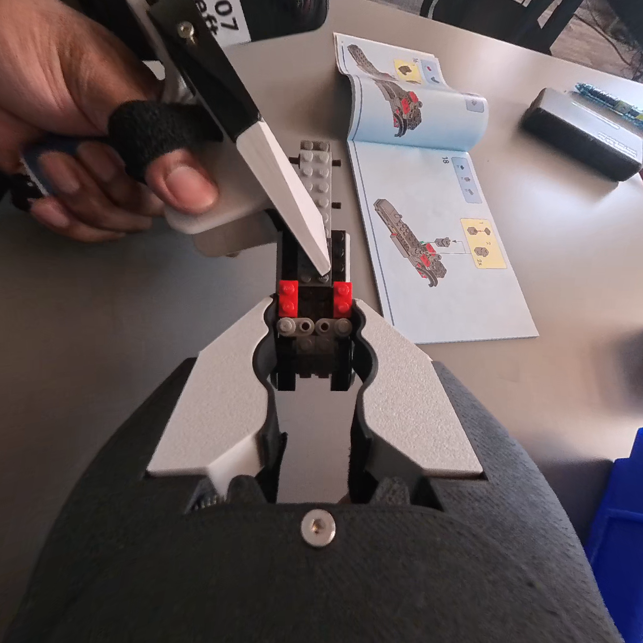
Q: What's the z-distance of point (207, 233) from the camera (inches)? Roughly is fine. Tell me briefly.
A: Somewhere near 7 inches.
Q: I want to know how far point (605, 71) is from the camera. Measure in inches. Roughly is fine. Tell me briefly.
A: Roughly 99 inches.
Q: What is the depth value of point (31, 6) (inches)? Roughly is fine. Tell me briefly.
A: Roughly 5 inches from the viewpoint.
